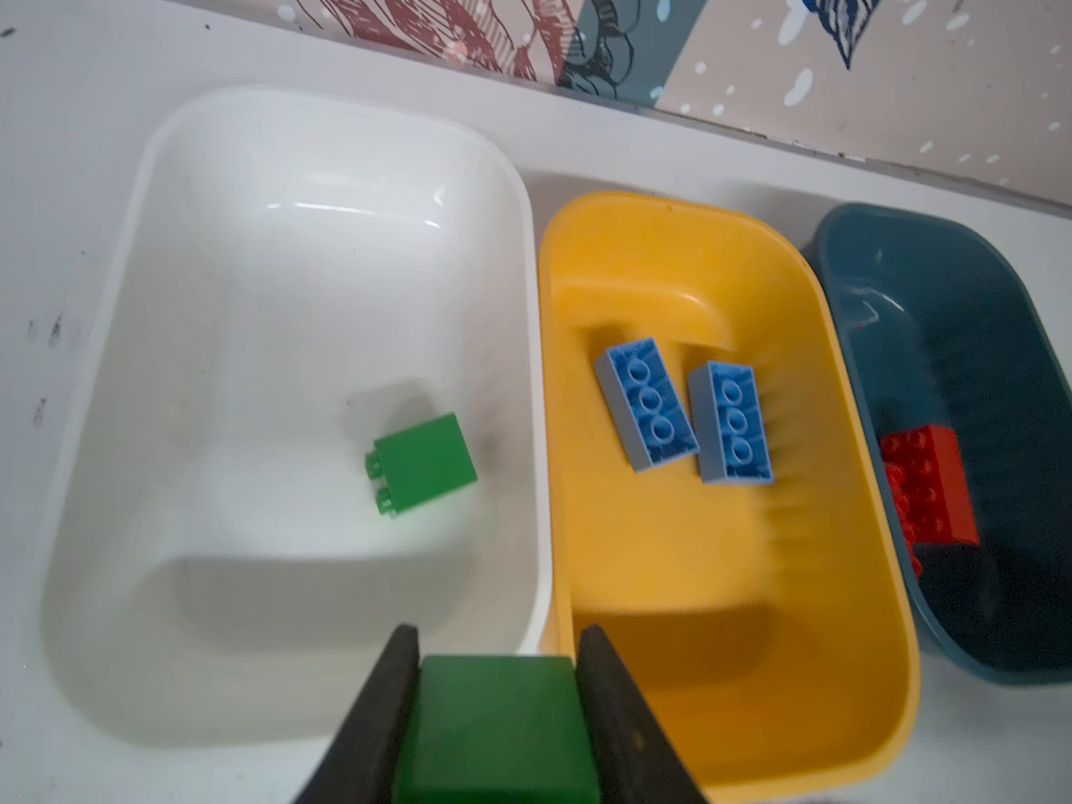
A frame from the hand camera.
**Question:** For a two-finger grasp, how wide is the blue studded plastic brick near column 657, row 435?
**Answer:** 0.039m.

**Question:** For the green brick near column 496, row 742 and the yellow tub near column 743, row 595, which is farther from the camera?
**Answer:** The yellow tub.

